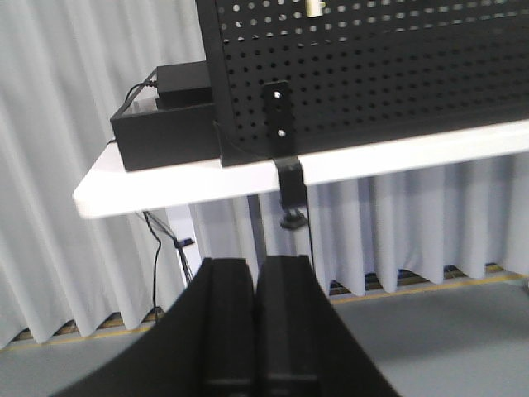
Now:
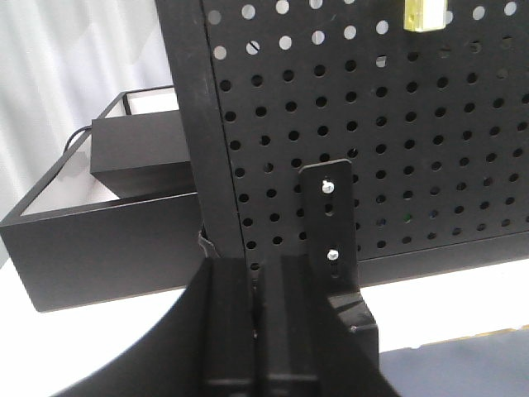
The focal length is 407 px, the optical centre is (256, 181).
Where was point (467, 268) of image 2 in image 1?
[354, 145]
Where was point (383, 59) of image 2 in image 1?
[299, 30]
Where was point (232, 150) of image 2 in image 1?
[230, 74]
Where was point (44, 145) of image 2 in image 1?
[90, 117]
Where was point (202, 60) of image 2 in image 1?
[216, 29]
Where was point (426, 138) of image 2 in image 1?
[324, 70]
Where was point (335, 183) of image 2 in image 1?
[281, 93]
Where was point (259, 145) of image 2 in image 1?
[243, 72]
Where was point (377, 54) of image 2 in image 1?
[296, 27]
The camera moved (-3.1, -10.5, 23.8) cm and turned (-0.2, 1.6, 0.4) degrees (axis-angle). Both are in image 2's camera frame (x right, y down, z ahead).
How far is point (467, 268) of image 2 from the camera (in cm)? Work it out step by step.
In image 1: (354, 145)
Lens distortion: small
Corrected for the turn = (354, 145) rotated by (0.2, -1.6, -0.4) degrees = (342, 143)
Disparity in x = 342 − 467 = -125 px
Pixels from centre = 342 − 256 = 86 px
Depth = (focal length × move right − pixels from centre × move ahead) / disparity = (407 × (-3.1) − 86 × 23.8) / (-125) = (-1261.7 − 2046.8) / (-125) = -3308.5 / (-125) = 26.5 cm
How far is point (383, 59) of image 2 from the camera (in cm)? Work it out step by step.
In image 1: (299, 30)
Lens distortion: small
Corrected for the turn = (299, 30) rotated by (0.2, -1.6, -0.4) degrees = (287, 29)
Disparity in x = 287 − 383 = -96 px
Pixels from centre = 287 − 256 = 31 px
Depth = (focal length × move right − pixels from centre × move ahead) / disparity = (407 × (-3.1) − 31 × 23.8) / (-96) = (-1261.7 − 737.8) / (-96) = -1999.5 / (-96) = 20.8 cm
